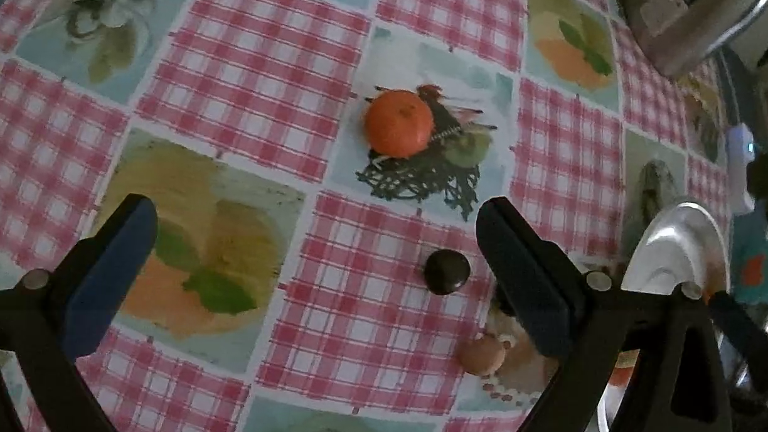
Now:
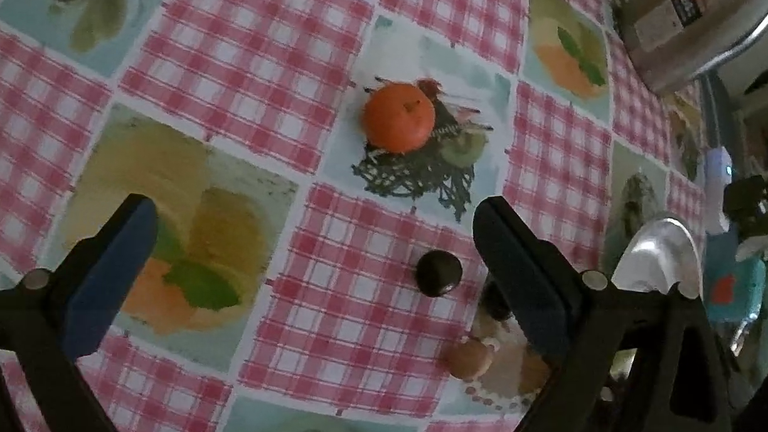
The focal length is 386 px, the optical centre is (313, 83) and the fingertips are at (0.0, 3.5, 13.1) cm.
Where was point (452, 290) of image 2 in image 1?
[462, 287]
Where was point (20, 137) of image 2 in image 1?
[46, 164]
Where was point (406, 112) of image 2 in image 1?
[403, 117]
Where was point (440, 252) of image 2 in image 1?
[448, 251]
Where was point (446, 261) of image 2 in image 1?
[451, 260]
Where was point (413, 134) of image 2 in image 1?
[411, 138]
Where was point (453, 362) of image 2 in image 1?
[465, 360]
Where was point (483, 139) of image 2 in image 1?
[487, 139]
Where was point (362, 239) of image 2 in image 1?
[370, 242]
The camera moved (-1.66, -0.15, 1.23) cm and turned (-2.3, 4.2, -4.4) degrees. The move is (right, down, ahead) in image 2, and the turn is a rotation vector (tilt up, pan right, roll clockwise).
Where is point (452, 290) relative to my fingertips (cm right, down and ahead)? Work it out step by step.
Match in image 1: (462, 287)
Lens distortion: large, but it mostly cancels out here
Corrected for the turn = (462, 287) rotated by (2.3, -4.2, 4.4) degrees = (413, 272)
Parallax in x = 413 - 452 = -39 px
Pixels from centre = 413 - 313 = 100 px
Depth = (focal length * move right - pixels from centre * move ahead) / parallax = (386 * (-1.66) - 100 * 1.23) / (-39) = (-640.76 - 123) / (-39) = -763.76 / (-39) = 19.6 cm
Right of the camera ≈ 8.3 cm
Down from the camera ≈ 12.3 cm
Offset = (right, down, depth) - fingertips = (8.3, 12.3, 19.6) - (0.0, 3.5, 13.1) = (8.3, 8.8, 6.5) cm
Between the fingers? no
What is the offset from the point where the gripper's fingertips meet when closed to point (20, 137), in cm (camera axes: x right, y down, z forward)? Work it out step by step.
Match in image 1: (46, 164)
Lens distortion: too large to triangulate
Estimated depth ≈ 17.5 cm
Right of the camera ≈ -17.0 cm
Down from the camera ≈ 3.1 cm
Offset = (right, down, depth) - fingertips = (-17.0, 3.1, 17.5) - (0.0, 3.5, 13.1) = (-17.0, -0.4, 4.4) cm
Between the fingers? no
